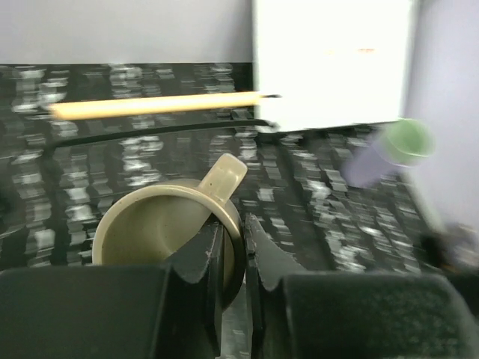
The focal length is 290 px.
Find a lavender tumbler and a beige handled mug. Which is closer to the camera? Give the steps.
Lavender tumbler: pixel (405, 142), depth ~ 54.6 cm
Beige handled mug: pixel (152, 222), depth ~ 15.8 cm
Compare the depths: 15.8 < 54.6
Answer: beige handled mug
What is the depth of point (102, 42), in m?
0.545
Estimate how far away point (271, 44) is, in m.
0.564
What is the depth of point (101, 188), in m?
0.481
